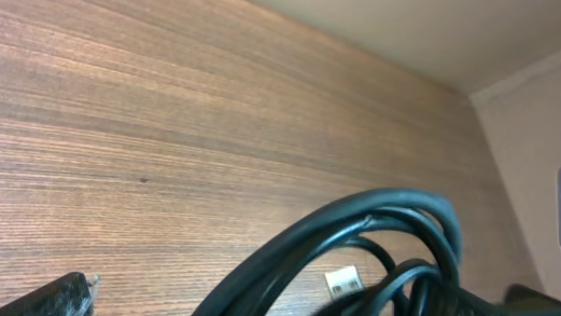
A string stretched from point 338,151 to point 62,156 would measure 32 cm.
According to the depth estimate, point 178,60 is 36 cm from the camera.
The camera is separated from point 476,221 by 61 cm.
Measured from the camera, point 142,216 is 28 cm away.
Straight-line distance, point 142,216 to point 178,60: 17 cm.
